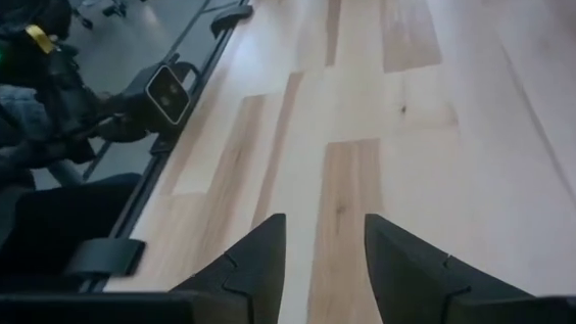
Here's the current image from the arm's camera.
Question: Which of the point at (188, 252) and the point at (282, 22) is at the front, depth-wise?
Answer: Pretty sure it's the point at (188, 252).

Question: I need to know: is the point at (480, 42) nearer the camera than the point at (235, 76) is? Write 1 for yes and 0 for no.
Answer: 1

Question: Compute the depth of the point at (204, 86) in camera coordinates. [cm]
Answer: Close to 36.6 cm.

Question: What's the distance to the point at (251, 58) from the camera position in cm?
Answer: Depth: 37.6 cm.

Question: Tell me how far into the scene the point at (354, 5) sits, measured from the camera. [cm]
Answer: 38.5 cm from the camera.

Question: Please estimate how far the point at (188, 252) lies from the point at (235, 76). [cm]
Answer: ~21.0 cm

